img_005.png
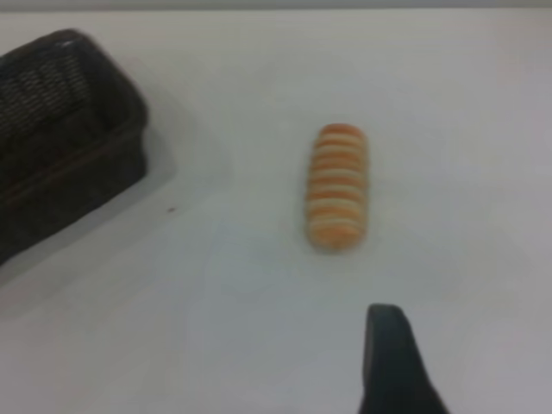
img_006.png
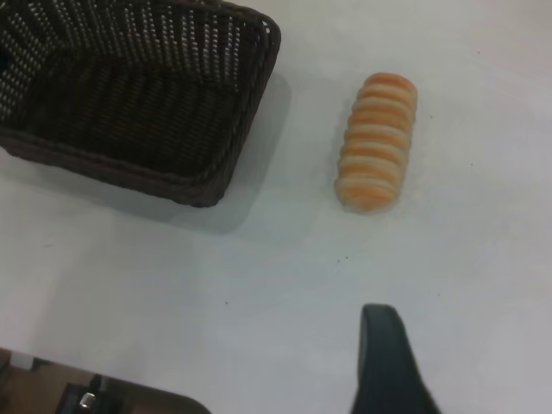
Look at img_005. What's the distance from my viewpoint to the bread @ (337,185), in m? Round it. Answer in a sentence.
It's about 0.52 m away.
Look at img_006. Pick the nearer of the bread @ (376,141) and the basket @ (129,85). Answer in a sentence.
The bread is closer.
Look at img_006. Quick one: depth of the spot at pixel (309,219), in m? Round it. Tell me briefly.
Around 0.51 m.
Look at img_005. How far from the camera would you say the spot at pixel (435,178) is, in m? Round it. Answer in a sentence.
The depth is 0.57 m.
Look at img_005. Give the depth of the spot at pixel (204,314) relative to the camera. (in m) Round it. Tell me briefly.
About 0.51 m.
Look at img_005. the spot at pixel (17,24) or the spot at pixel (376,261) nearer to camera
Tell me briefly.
the spot at pixel (376,261)
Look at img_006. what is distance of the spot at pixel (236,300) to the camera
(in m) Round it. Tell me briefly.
Close to 0.49 m.
